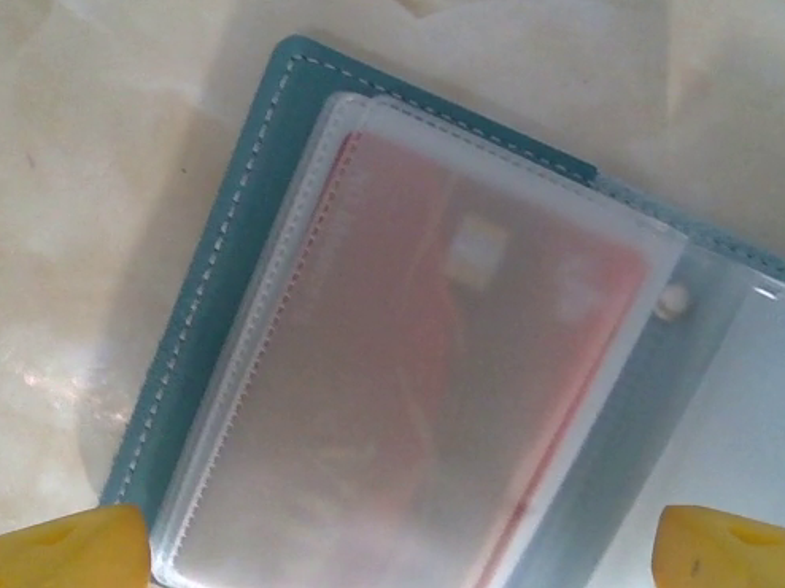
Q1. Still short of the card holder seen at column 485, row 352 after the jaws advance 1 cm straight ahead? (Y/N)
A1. Y

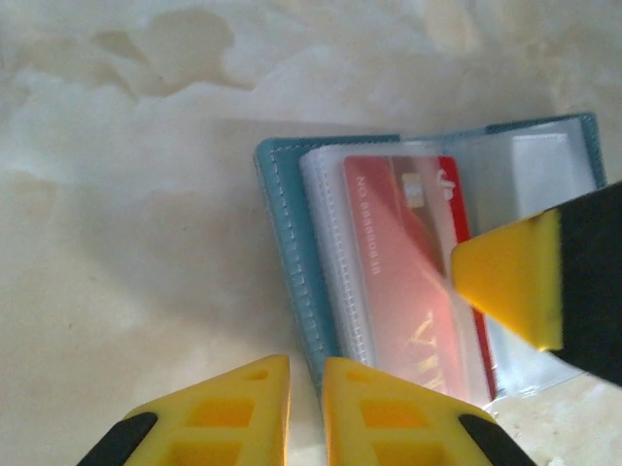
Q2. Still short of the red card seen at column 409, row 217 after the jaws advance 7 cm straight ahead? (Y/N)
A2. N

